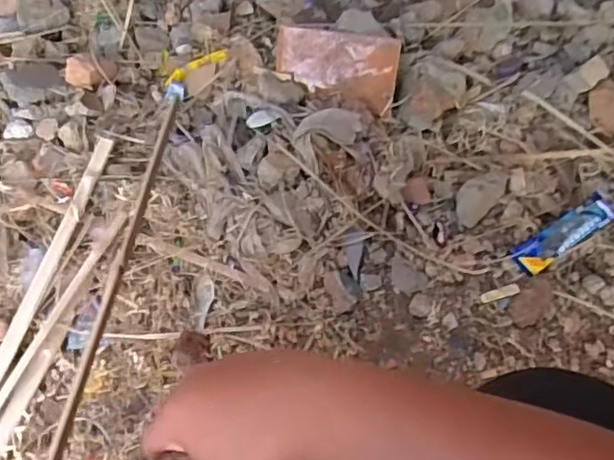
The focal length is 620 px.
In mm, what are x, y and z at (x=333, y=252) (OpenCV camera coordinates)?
(38, 33, 904)

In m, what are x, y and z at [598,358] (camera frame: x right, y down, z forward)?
(0.390, 0.173, 0.852)

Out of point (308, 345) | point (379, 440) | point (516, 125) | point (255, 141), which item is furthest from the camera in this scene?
point (516, 125)

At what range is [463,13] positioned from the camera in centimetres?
124.0

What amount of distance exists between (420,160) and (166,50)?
0.520 meters

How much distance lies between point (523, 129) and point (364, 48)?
302 millimetres

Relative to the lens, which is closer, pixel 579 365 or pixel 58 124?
pixel 579 365

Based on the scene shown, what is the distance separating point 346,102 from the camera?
1001mm

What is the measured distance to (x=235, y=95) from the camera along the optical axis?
1.024 meters

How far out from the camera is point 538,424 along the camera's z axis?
0.979ft

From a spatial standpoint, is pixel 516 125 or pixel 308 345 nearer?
pixel 308 345

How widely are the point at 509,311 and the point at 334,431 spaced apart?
62.7 centimetres

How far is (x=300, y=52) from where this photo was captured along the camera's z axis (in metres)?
1.033

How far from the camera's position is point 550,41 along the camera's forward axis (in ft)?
3.886

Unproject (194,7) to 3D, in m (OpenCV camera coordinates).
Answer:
(-0.216, -0.429, 1.181)

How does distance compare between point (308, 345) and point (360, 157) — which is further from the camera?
point (360, 157)

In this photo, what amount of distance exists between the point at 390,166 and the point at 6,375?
0.613 meters

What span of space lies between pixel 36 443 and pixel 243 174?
46.1 cm

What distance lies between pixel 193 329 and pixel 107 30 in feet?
2.110

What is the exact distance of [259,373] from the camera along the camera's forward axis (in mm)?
340

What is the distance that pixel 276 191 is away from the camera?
0.926 metres

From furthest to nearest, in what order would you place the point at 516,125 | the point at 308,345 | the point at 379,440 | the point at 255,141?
1. the point at 516,125
2. the point at 255,141
3. the point at 308,345
4. the point at 379,440

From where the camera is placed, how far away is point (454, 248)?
922 mm
